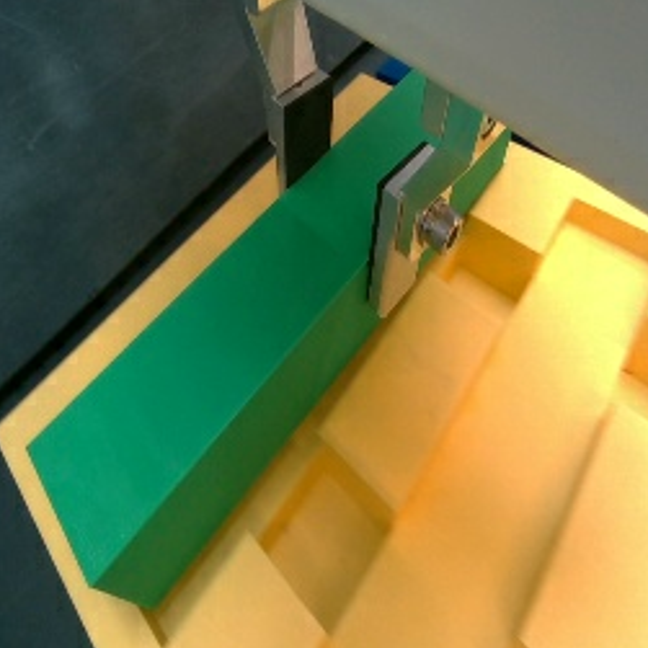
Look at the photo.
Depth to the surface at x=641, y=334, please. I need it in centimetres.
Along the camera's viewing axis, the surface at x=641, y=334 is 15.4 centimetres out.
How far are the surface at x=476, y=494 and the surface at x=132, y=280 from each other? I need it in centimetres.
distance from the surface at x=476, y=494 to the surface at x=132, y=280 is roughly 22.4 centimetres
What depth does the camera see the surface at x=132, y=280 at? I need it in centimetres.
In this image, the depth of the surface at x=132, y=280 is roughly 26.0 centimetres.
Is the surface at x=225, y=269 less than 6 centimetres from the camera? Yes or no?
No.
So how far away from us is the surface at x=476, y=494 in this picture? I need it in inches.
The surface at x=476, y=494 is at a depth of 5.3 inches.
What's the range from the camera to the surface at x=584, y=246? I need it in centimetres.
The distance from the camera to the surface at x=584, y=246 is 18.0 centimetres.
